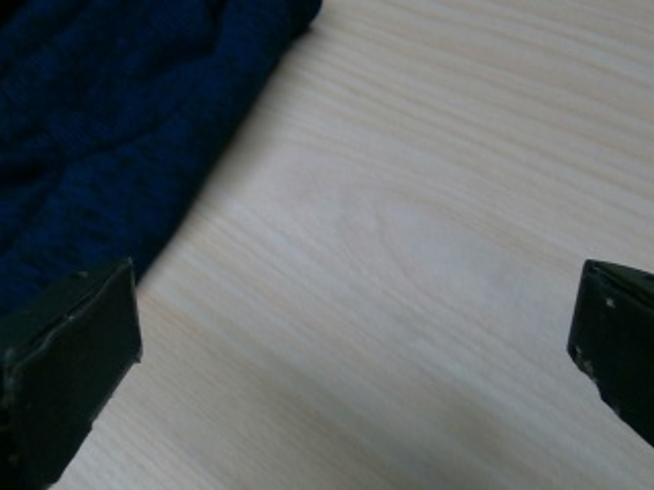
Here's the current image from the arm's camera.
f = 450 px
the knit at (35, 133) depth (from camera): 16.8 centimetres.
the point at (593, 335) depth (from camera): 8.1 centimetres.
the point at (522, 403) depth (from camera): 12.7 centimetres.
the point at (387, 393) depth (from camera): 13.0 centimetres.
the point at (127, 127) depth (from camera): 16.7 centimetres.
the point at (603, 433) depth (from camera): 12.2 centimetres.
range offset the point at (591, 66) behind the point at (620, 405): 10.6 centimetres.
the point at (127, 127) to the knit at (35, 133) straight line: 3.7 centimetres.
